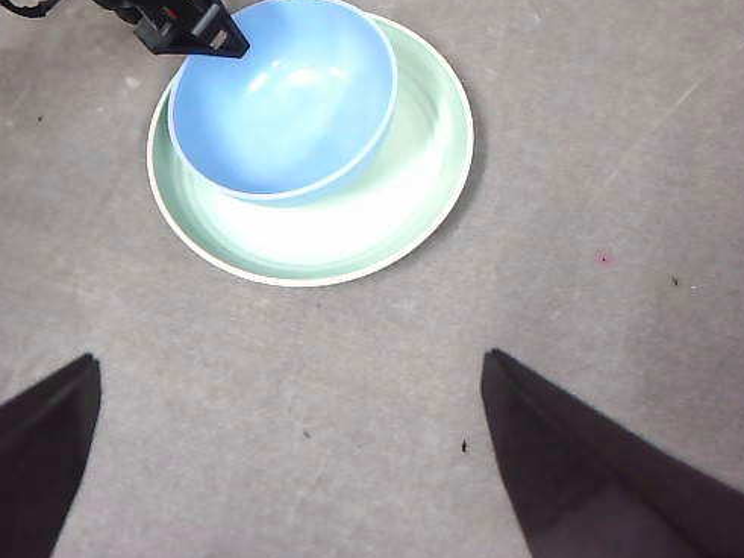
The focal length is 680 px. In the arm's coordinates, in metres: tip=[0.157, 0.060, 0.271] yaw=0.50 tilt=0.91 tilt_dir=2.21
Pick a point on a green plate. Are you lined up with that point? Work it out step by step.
Green plate: at (344, 235)
Where the gripper would land if it went straight down: (376, 525)
Gap right in the picture ≈ -0.010 m
Gap up in the picture ≈ 0.156 m
Picture right, in the arm's axes = (cos(yaw), sin(yaw)) = (cos(0.50), sin(0.50)) = (0.878, 0.479)
Picture up, in the arm's axes = (-sin(yaw), cos(yaw)) = (-0.479, 0.878)
Move = gap right × picture right + gap up × picture up = -0.010 × (0.878, 0.479) + 0.156 × (-0.479, 0.878) = (-0.084, 0.132) m
New position = tip + move = (0.157, 0.060) + (-0.084, 0.132) = (0.073, 0.192) m
Length of the move = √((-0.084)² + 0.132²) = 0.156 m
Lined up (within 0.02 m)? 0.156 ≥ 0.02, so no
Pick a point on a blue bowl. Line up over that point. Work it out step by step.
Blue bowl: at (281, 122)
Where the gripper would land if it went straight down: (376, 525)
Gap right in the picture ≈ -0.048 m
Gap up in the picture ≈ 0.237 m
Picture right, in the arm's axes = (cos(yaw), sin(yaw)) = (cos(0.50), sin(0.50)) = (0.878, 0.479)
Picture up, in the arm's axes = (-sin(yaw), cos(yaw)) = (-0.479, 0.878)
Move = gap right × picture right + gap up × picture up = -0.048 × (0.878, 0.479) + 0.237 × (-0.479, 0.878) = (-0.156, 0.185) m
New position = tip + move = (0.157, 0.060) + (-0.156, 0.185) = (0.001, 0.245) m
Length of the move = √((-0.156)² + 0.185²) = 0.242 m
Already lined up (within 0.02 m)? 0.242 ≥ 0.02, so no
